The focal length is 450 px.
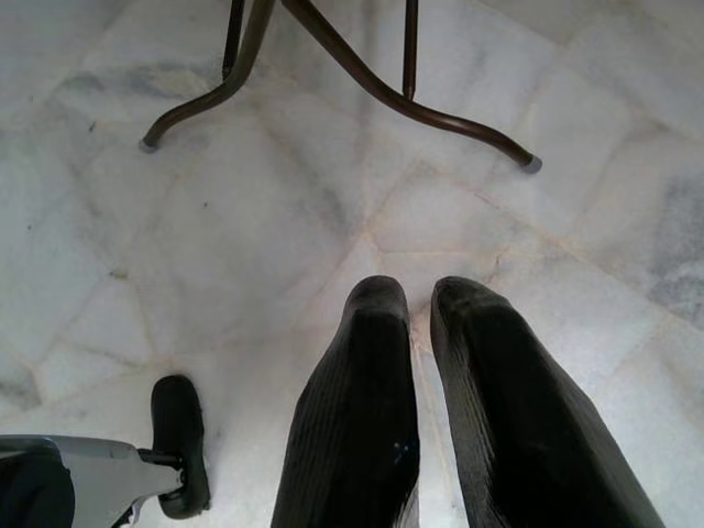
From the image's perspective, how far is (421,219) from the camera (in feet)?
2.31

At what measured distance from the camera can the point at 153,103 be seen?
0.81 meters

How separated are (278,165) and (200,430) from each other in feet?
1.42

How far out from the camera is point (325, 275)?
699 mm

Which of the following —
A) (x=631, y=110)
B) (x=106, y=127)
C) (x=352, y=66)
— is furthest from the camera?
(x=106, y=127)

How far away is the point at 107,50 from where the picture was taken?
859 millimetres

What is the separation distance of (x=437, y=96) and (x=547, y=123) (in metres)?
0.18

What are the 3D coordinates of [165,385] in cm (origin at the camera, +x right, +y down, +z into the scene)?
(-28.1, 19.0, 66.5)

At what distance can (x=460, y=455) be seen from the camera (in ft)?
0.25

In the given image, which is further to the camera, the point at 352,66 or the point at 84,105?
the point at 84,105

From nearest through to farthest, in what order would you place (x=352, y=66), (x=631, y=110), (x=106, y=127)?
(x=352, y=66) < (x=631, y=110) < (x=106, y=127)

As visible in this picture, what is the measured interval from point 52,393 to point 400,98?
0.70 meters

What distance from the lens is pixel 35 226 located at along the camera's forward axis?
2.536 ft

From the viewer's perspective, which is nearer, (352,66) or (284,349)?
(352,66)

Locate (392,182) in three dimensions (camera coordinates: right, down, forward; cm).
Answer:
(6.5, -12.6, 72.2)

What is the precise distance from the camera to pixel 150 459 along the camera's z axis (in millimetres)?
498

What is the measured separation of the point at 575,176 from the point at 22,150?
97.7cm

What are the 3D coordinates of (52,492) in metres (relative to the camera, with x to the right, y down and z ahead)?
(-0.214, 0.166, 0.315)

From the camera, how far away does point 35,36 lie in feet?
2.90

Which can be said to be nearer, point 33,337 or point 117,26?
point 33,337

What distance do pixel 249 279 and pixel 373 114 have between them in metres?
0.34

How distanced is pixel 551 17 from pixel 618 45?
0.408ft

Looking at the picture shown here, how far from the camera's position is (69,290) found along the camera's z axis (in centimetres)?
73.6
